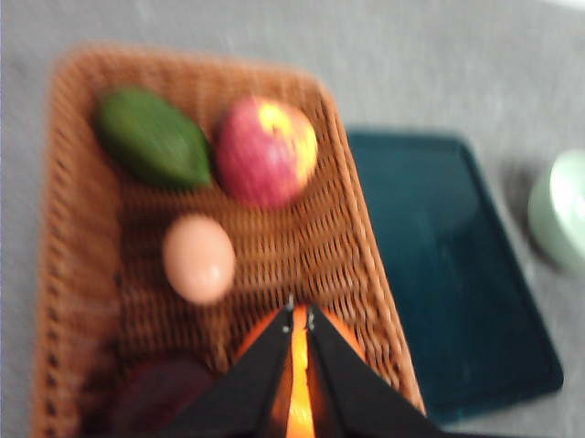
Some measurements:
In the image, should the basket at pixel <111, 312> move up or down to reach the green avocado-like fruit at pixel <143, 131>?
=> up
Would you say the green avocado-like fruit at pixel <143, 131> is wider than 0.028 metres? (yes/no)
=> yes
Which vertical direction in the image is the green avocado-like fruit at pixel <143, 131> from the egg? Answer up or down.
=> up
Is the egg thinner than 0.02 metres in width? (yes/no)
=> no
